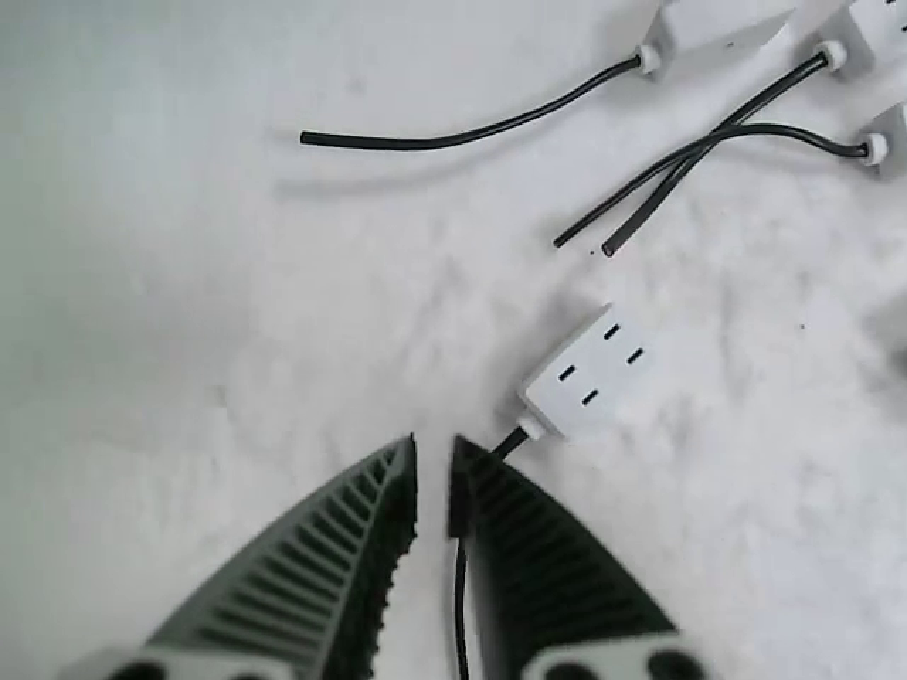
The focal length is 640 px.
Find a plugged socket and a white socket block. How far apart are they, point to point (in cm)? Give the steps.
Plugged socket: pixel (883, 126), depth ≈ 21.3 cm
White socket block: pixel (695, 34), depth ≈ 21.1 cm
Offset in the image plane ≈ 7.0 cm
Depth offset = 21.3 - 21.1 = 0.2 cm
Total distance = sqrt(offset in the image plane^2 + depth offset^2) = sqrt(7.0^2 + 0.2^2) = 7.0 cm
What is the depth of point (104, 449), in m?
0.233
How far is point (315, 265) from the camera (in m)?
0.230
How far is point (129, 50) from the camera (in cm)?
22.9
